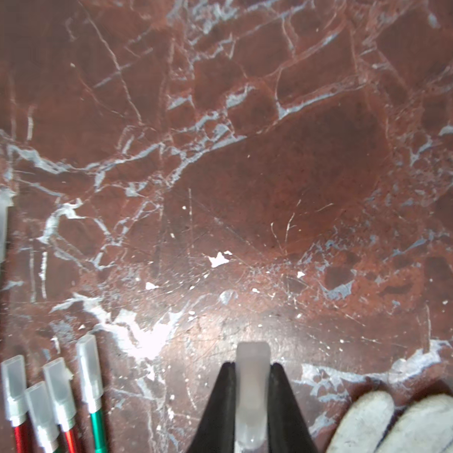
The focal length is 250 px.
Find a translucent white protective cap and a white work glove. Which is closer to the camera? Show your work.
Translucent white protective cap: at (90, 373), depth ~ 17.3 cm
White work glove: at (432, 428), depth ~ 15.2 cm
Compare the depths: 15.2 < 17.3
Answer: white work glove
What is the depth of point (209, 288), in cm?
16.6
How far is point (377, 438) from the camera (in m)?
0.158
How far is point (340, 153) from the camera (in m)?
0.146
